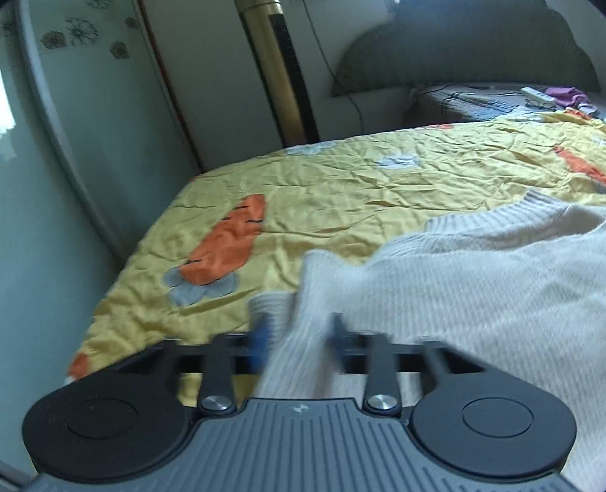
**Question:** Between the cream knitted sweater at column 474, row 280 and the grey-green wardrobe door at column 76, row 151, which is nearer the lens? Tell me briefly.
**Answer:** The cream knitted sweater is nearer.

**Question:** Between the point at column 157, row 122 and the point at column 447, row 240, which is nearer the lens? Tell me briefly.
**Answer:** The point at column 447, row 240 is nearer.

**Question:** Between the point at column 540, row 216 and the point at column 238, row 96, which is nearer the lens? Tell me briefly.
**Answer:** The point at column 540, row 216 is nearer.

